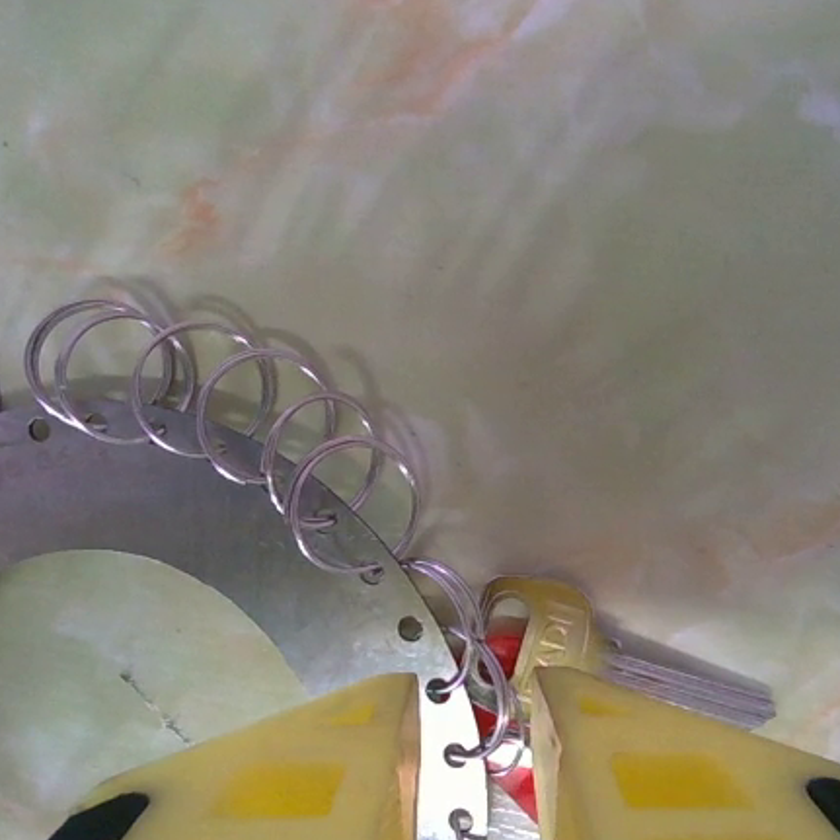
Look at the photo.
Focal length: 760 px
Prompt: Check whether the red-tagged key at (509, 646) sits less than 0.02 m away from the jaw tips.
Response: nope

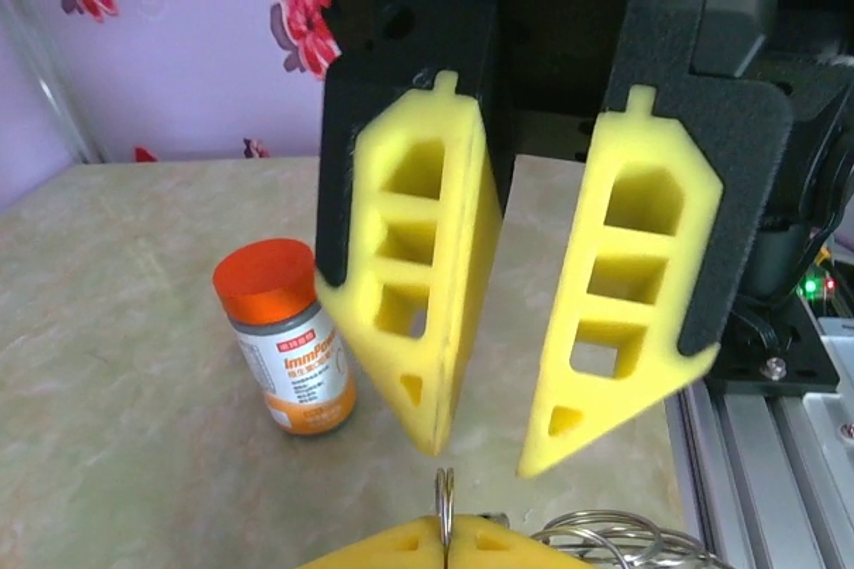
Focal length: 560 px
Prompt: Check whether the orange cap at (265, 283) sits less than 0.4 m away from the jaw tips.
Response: yep

